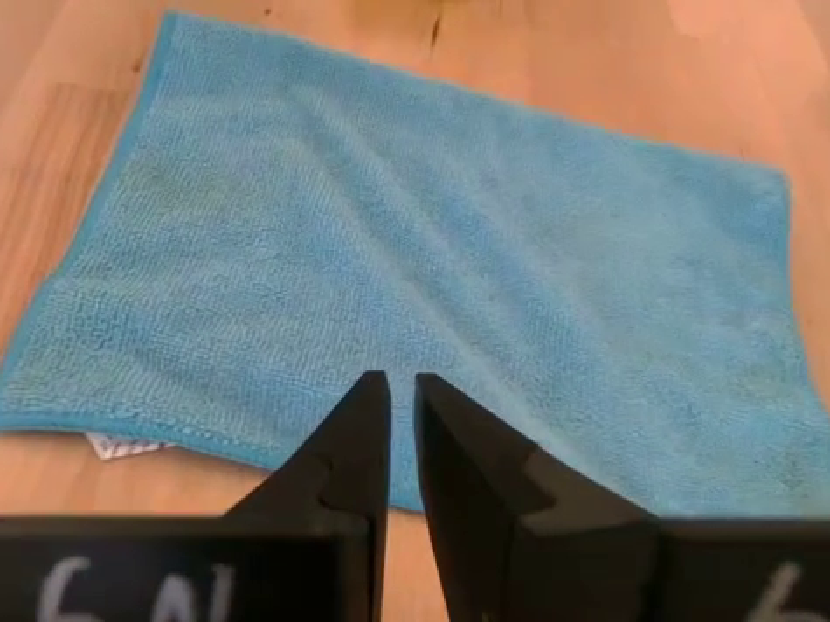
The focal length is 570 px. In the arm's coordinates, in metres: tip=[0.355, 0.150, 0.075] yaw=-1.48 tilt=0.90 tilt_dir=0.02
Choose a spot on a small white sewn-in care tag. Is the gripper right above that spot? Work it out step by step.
Small white sewn-in care tag: at (114, 448)
Spot straight below the gripper: (362, 496)
Gap right in the picture: about -0.080 m
Gap up in the picture: about 0.011 m
Picture right, in the arm's axes = (cos(yaw), sin(yaw)) = (cos(-1.48), sin(-1.48)) = (0.091, -0.996)
Picture up, in the arm's axes = (-sin(yaw), cos(yaw)) = (0.996, 0.091)
Move = gap right * picture right + gap up * picture up = -0.080 * (0.091, -0.996) + 0.011 * (0.996, 0.091) = (0.004, 0.081) m
Goal = tip + move = (0.355, 0.150) + (0.004, 0.081) = (0.359, 0.231) m
Length of the move = sqrt(0.004^2 + 0.081^2) = 0.081 m
Lined up (within 0.02 m)? 0.081 >= 0.02, so no
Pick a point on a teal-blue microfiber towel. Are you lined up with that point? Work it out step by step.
Teal-blue microfiber towel: at (353, 219)
Spot straight below the gripper: (362, 496)
Gap right in the picture: about -0.005 m
Gap up in the picture: about 0.108 m
Picture right, in the arm's axes = (cos(yaw), sin(yaw)) = (cos(-1.48), sin(-1.48)) = (0.091, -0.996)
Picture up, in the arm's axes = (-sin(yaw), cos(yaw)) = (0.996, 0.091)
Move = gap right * picture right + gap up * picture up = -0.005 * (0.091, -0.996) + 0.108 * (0.996, 0.091) = (0.107, 0.015) m
Goal = tip + move = (0.355, 0.150) + (0.107, 0.015) = (0.462, 0.165) m
Length of the move = sqrt(0.107^2 + 0.015^2) = 0.108 m
Lined up (within 0.02 m)? 0.108 >= 0.02, so no
